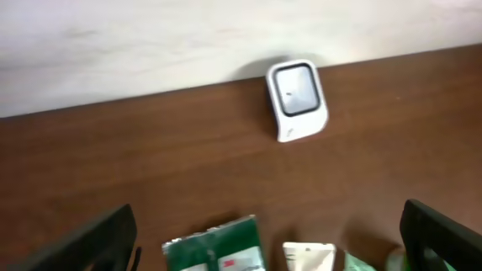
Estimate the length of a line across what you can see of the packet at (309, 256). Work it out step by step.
Actual size ≈ 7.1 cm
Endpoints: (286, 256), (334, 256)
Size in pixels = 334 - 286 = 48 px
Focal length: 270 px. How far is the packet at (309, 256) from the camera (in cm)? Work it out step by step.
Depth = focal length * actual size / size in pixels = 270 * 7.1 / 48 = 39.9 cm
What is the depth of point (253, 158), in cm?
49.0
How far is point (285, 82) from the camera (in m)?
0.46
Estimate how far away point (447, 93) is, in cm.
60.5
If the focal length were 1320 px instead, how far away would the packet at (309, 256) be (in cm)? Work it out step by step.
Depth = focal length * actual size / size in pixels = 1320 * 7.1 / 48 = 195.2 cm
